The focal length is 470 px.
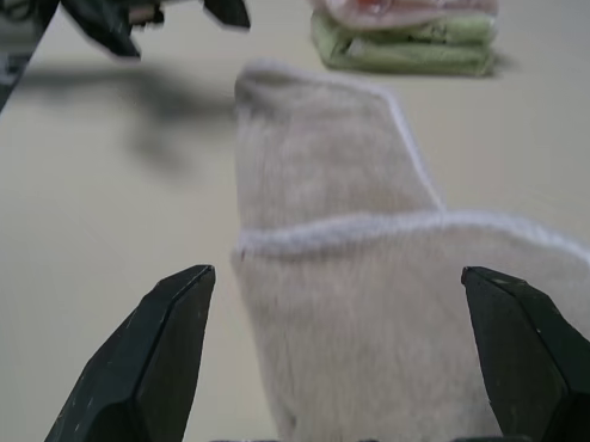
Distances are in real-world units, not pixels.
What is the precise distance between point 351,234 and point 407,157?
0.10m

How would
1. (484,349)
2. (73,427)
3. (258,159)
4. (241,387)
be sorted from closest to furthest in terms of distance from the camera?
(73,427), (484,349), (241,387), (258,159)

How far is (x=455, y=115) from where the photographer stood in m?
0.40

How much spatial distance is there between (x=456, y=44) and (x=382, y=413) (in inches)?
14.86

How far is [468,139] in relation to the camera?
36.7cm

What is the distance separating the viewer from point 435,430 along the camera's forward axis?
0.18m

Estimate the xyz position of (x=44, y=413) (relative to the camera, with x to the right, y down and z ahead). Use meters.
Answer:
(-0.096, 0.074, 0.175)

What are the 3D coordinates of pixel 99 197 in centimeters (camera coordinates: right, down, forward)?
(-11.7, -1.4, 28.2)

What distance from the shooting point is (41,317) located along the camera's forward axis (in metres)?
0.21

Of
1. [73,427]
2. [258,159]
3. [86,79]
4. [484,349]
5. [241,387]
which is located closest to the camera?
[73,427]

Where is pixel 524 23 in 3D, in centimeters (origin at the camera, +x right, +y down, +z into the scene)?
(29.6, -25.4, 62.1)

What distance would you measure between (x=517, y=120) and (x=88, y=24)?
0.33 m

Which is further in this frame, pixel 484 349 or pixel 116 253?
pixel 116 253

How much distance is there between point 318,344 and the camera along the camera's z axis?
0.21 m

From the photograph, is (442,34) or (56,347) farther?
(442,34)

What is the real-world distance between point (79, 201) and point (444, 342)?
0.714 ft

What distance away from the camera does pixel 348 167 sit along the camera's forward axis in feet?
1.04

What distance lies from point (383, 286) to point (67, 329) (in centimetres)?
15.0

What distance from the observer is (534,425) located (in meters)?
0.08

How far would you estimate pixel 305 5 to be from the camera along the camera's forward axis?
62.0 centimetres

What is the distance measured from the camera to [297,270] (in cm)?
24.3

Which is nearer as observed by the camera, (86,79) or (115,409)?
(115,409)

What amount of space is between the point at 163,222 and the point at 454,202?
0.18m
